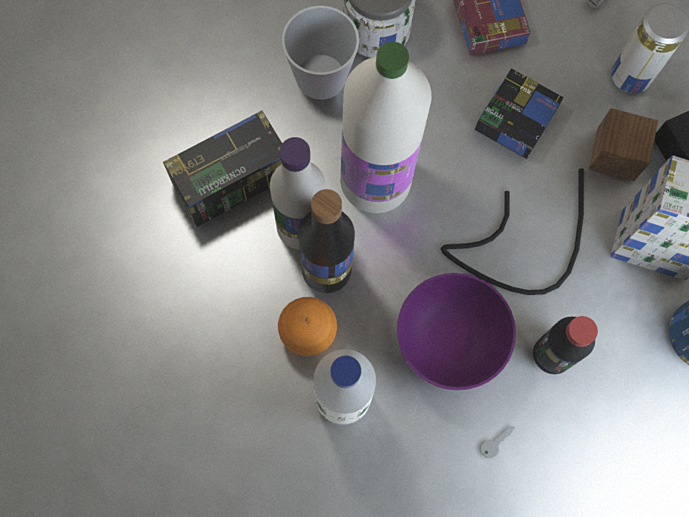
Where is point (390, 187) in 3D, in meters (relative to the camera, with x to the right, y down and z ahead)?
(0.052, -0.081, 1.061)

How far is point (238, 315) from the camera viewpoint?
1103mm

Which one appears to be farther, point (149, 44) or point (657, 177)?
point (149, 44)

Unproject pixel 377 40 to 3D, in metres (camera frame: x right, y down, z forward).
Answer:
(0.040, -0.269, 1.154)

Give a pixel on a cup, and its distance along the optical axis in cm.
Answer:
[320, 49], 118.8 cm

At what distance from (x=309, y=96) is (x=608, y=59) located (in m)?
0.391

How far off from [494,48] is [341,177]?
277mm

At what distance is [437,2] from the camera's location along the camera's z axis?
122.7 cm

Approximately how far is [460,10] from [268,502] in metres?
0.657

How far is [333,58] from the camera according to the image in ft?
3.926

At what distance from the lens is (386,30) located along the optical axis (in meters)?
1.132

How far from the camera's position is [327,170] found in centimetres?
115.7

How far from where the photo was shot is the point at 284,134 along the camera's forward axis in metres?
1.170

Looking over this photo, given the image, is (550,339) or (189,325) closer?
(550,339)

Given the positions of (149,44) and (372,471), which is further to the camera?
(149,44)

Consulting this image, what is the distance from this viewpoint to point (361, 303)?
111.0cm

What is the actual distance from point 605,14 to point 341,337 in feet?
1.817

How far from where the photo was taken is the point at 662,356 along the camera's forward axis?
109.8 centimetres
